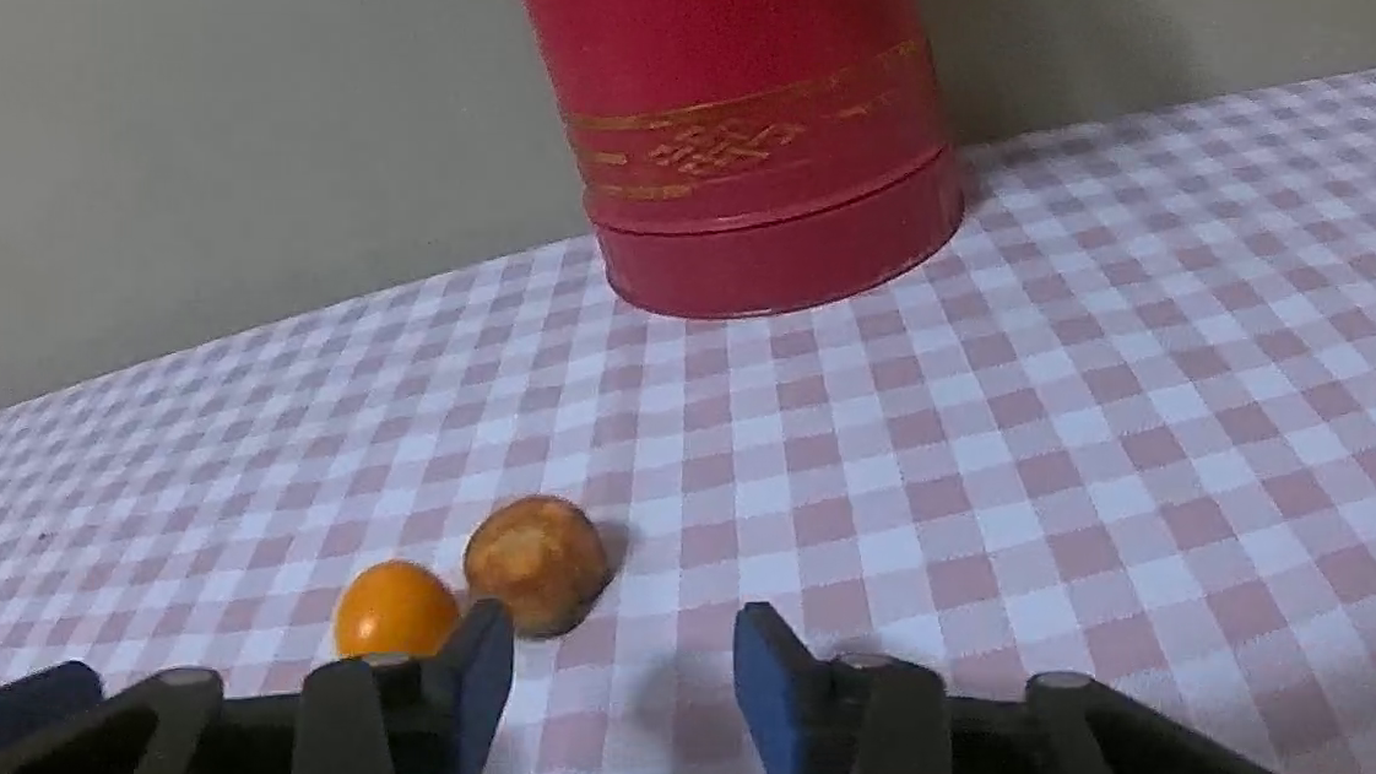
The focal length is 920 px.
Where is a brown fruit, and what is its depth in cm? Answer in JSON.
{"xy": [537, 555], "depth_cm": 21.3}
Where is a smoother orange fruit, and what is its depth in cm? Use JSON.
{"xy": [395, 604], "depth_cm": 20.6}
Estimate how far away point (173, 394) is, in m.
0.44
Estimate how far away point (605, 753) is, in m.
0.18
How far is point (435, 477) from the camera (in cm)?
29.5
